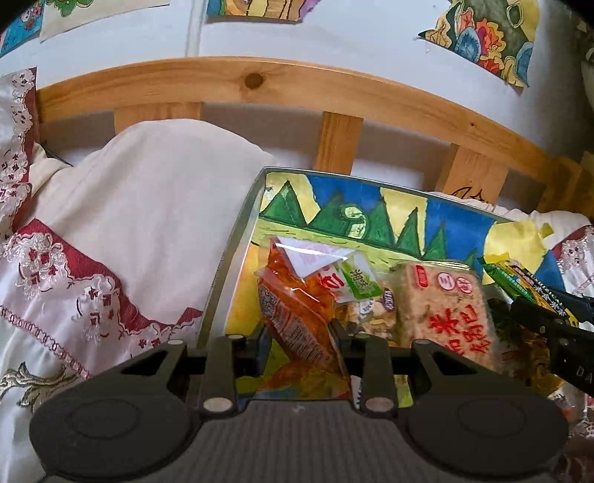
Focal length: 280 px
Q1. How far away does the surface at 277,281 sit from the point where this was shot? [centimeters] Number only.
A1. 13.3

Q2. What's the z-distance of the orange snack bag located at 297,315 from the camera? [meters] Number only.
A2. 0.123

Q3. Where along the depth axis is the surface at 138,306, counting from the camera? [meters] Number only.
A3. 0.204

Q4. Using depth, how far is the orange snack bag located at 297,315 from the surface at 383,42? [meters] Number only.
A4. 0.370

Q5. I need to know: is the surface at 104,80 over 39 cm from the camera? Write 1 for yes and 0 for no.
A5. 0

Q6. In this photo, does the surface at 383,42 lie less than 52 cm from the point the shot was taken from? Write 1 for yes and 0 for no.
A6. 1

